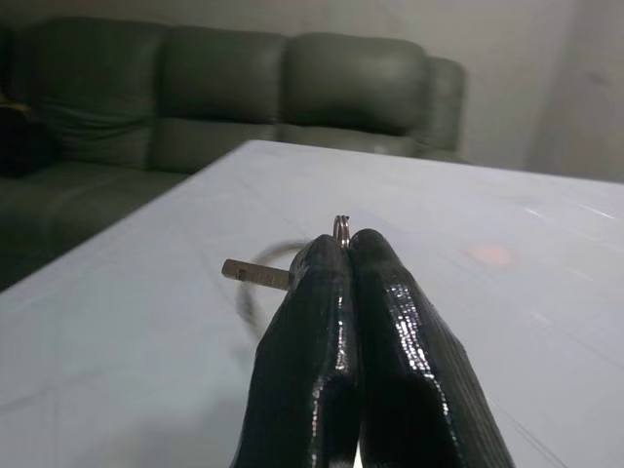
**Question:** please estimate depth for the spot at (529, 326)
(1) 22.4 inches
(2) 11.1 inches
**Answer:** (2) 11.1 inches

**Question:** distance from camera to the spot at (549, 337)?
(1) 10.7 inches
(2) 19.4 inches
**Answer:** (1) 10.7 inches

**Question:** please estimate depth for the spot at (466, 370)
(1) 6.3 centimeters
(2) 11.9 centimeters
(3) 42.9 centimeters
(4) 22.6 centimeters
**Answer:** (1) 6.3 centimeters

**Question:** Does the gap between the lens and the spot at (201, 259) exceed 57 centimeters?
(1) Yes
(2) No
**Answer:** (2) No

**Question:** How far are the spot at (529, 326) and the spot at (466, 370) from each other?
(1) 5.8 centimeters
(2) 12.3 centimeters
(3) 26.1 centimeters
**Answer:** (3) 26.1 centimeters

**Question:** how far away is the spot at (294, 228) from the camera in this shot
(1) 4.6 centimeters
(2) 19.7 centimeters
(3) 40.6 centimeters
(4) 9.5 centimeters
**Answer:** (3) 40.6 centimeters

